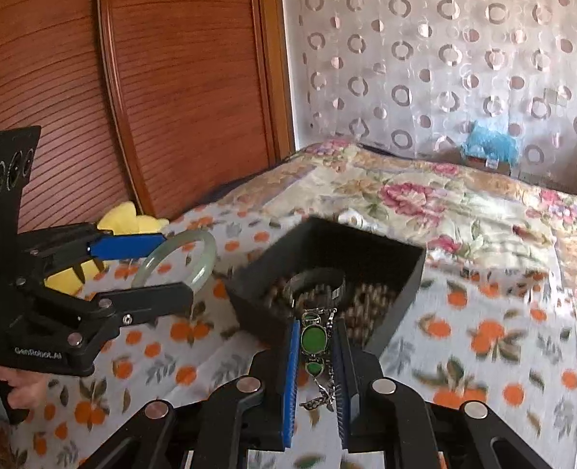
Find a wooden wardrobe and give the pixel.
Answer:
(124, 74)

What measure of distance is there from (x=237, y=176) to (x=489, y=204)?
1.04 m

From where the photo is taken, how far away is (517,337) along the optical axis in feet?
0.65

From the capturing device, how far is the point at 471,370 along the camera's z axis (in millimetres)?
189

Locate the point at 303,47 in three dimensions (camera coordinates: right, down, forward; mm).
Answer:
(79, -1420, 1941)

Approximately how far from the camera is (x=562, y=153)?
1.20 meters

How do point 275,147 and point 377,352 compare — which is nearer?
point 377,352

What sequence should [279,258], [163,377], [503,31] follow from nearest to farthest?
1. [163,377]
2. [279,258]
3. [503,31]

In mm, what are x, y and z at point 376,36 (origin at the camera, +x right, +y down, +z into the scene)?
(550, -1341, 1613)

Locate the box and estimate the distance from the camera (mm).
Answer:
[264, 315], 218 mm

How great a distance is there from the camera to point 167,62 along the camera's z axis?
0.83m

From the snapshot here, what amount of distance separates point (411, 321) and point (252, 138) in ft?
3.92

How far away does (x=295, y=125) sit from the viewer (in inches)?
92.87

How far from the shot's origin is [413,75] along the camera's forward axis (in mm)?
1630

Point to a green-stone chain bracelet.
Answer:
(315,340)

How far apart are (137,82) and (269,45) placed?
68.0 cm

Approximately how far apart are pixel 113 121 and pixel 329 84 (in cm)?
167.3

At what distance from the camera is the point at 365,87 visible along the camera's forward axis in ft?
6.13

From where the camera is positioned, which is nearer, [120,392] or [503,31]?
[120,392]

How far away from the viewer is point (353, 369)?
8.2cm
